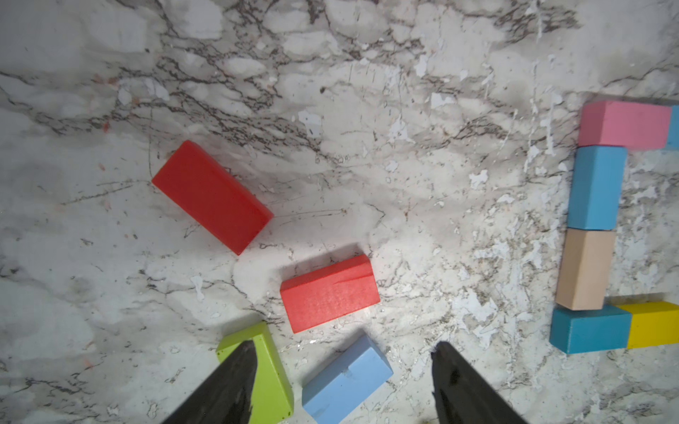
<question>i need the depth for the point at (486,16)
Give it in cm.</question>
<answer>16.4 centimetres</answer>
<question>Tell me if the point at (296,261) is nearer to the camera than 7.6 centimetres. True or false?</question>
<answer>False</answer>
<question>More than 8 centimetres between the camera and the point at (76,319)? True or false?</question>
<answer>True</answer>
